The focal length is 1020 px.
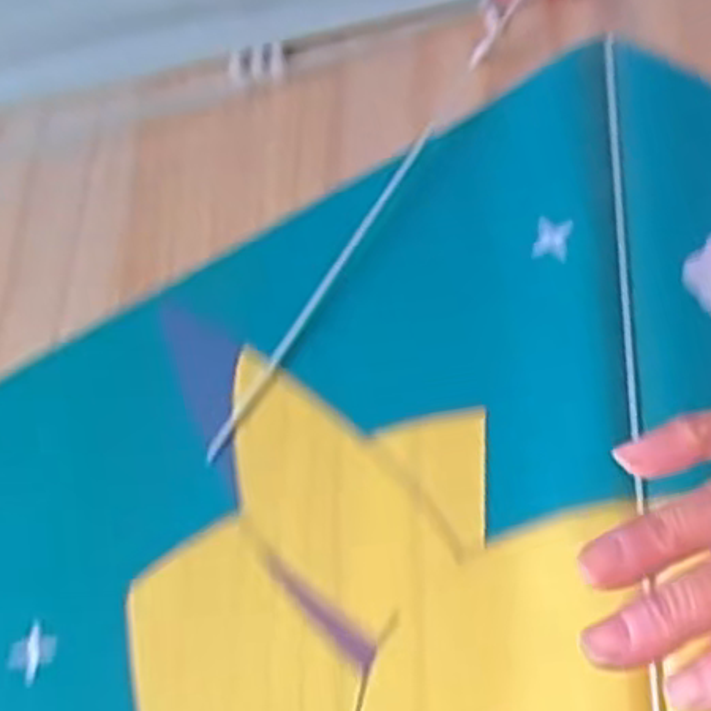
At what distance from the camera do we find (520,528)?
33.4 centimetres

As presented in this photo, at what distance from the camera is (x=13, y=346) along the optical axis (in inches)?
16.74

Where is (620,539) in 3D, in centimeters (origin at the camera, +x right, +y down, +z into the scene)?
(7.0, 4.9, 26.6)

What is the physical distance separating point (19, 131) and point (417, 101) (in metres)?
0.155

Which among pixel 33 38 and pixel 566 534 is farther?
pixel 33 38

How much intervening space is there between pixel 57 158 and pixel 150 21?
0.073 metres

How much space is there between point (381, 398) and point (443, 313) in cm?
3.8

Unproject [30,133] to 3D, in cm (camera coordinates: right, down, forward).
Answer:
(-12.5, -8.7, 41.8)

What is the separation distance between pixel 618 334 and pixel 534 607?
102 mm

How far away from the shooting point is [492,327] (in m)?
0.364

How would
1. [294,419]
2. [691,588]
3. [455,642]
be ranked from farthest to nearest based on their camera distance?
[294,419]
[455,642]
[691,588]

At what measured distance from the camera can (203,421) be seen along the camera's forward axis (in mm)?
373

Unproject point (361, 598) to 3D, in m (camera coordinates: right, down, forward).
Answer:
(0.003, 0.076, 0.333)

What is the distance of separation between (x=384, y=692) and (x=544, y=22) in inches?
10.25

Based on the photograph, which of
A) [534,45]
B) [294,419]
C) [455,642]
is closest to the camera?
[455,642]

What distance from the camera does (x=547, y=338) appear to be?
362mm

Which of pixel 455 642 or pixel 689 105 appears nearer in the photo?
pixel 455 642

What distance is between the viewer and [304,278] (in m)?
0.375

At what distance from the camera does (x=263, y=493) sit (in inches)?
13.77

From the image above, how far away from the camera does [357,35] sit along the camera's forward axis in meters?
0.417

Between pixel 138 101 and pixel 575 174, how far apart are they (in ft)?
0.591

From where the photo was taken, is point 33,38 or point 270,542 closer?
point 270,542

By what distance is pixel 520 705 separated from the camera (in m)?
0.316
